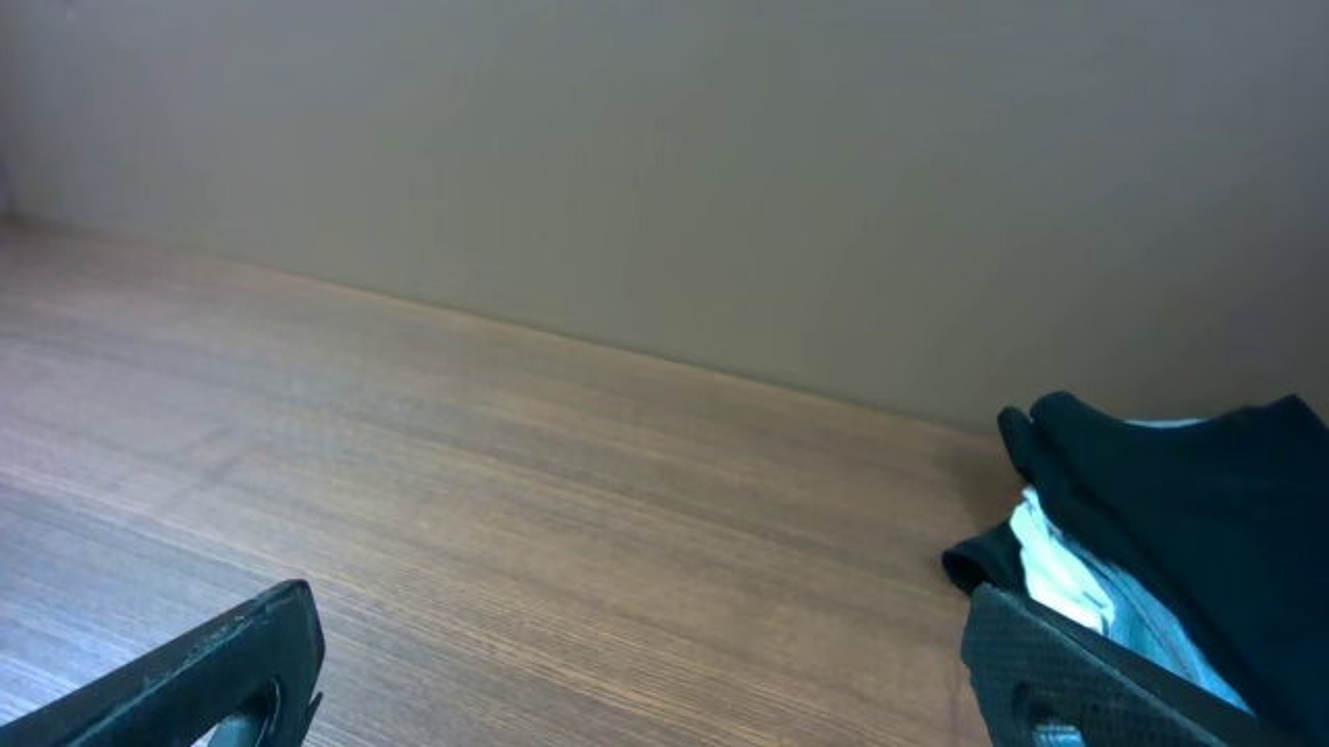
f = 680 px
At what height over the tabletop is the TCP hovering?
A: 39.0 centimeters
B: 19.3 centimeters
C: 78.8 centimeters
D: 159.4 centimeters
B
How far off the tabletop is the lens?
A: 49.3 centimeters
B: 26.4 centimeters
B
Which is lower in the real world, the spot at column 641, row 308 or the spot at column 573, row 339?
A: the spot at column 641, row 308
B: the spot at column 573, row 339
B
